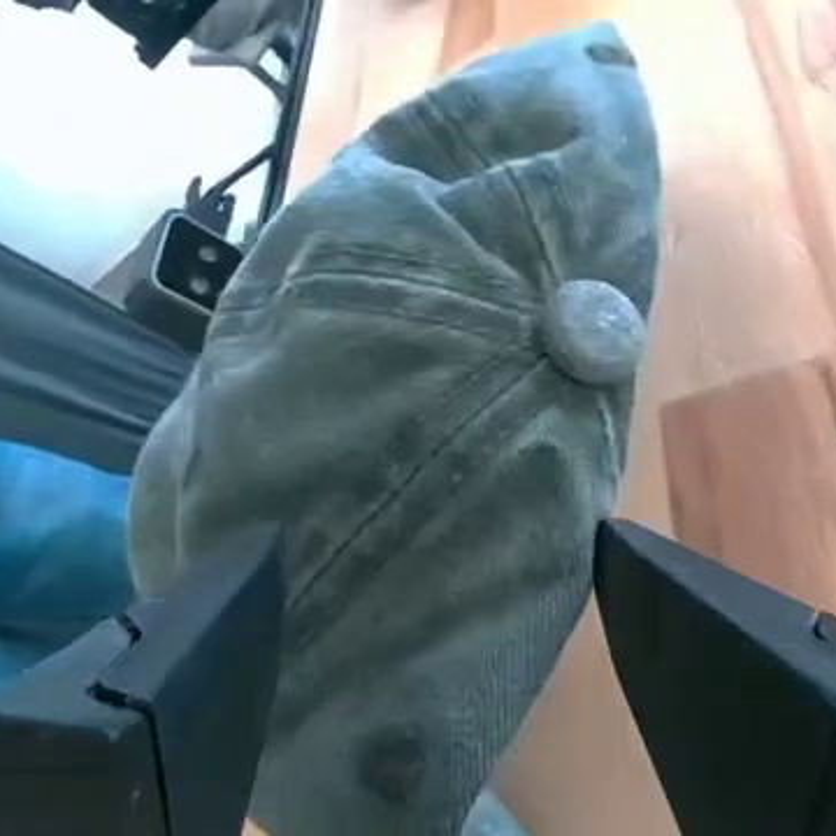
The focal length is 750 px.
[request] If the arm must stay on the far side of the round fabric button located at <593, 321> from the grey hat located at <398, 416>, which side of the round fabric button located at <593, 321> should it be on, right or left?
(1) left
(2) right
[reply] 2
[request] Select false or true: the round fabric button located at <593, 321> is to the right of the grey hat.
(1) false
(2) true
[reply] 2
